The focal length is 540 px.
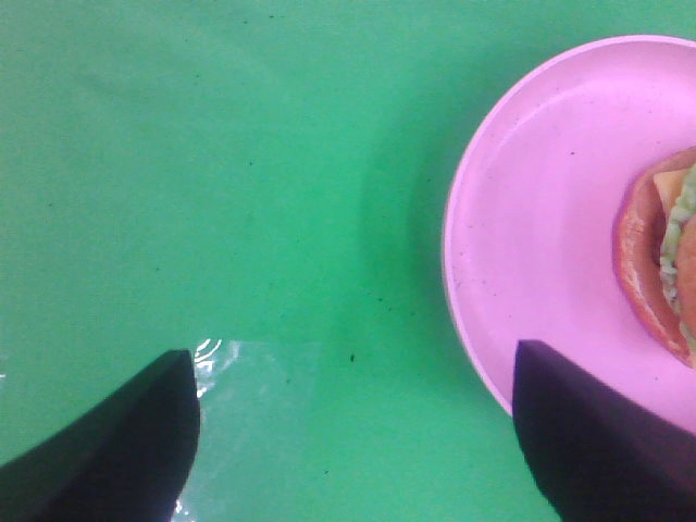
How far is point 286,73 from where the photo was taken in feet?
0.902

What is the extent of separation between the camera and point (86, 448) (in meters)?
0.079

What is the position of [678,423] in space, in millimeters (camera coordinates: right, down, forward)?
(168, 93, 280)

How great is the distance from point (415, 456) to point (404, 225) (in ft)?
0.371

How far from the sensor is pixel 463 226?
0.276 m

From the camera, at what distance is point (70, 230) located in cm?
25.9

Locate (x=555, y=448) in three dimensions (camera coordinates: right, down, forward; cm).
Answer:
(3.8, 3.9, 10.2)

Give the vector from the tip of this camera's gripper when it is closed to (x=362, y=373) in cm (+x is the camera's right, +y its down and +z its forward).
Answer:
(0.7, 3.4, 14.7)

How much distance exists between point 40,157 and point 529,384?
0.244 metres

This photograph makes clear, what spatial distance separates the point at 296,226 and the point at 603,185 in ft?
0.531

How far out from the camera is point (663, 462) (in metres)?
0.078

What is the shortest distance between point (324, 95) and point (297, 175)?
4.4 centimetres

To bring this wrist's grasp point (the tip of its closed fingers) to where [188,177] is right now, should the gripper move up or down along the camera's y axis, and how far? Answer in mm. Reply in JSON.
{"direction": "up", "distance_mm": 62}

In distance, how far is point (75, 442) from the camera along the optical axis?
7.7 centimetres

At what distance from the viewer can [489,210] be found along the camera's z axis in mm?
279

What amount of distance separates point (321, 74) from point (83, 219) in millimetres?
135

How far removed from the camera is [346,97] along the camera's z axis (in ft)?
0.910

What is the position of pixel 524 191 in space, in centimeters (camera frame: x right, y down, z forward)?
(9.1, -2.5, 28.2)

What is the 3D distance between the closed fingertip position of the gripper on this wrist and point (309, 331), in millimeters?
148

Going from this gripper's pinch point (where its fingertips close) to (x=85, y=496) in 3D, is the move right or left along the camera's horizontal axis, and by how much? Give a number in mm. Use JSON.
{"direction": "left", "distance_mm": 38}

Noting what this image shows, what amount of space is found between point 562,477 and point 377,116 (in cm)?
20.9

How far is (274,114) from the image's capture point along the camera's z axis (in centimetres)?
27.3
